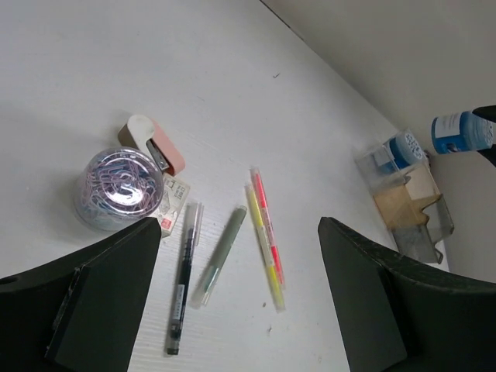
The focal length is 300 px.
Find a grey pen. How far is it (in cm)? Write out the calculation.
Position in the image: (211, 274)
Opposite edges: (197, 306), (241, 206)
Apparent size = √((241 − 197)² + (306 − 206)²) = 109 px
True size ≈ 11.7 cm
Distance from the camera = focal length × true size / apparent size = 300 × 11.7 / 109 = 32.2 cm
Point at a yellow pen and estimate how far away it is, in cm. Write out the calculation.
Position in the image: (276, 291)
Opposite edges: (248, 184), (281, 311)
Apparent size = √((281 − 248)² + (311 − 184)²) = 131 px
True size ≈ 15.4 cm
Distance from the camera = focal length × true size / apparent size = 300 × 15.4 / 131 = 35.3 cm
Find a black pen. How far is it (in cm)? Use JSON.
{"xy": [194, 209], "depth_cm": 31.1}
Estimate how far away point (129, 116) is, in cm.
29.8
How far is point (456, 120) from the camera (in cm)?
47.2
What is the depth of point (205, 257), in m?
0.306
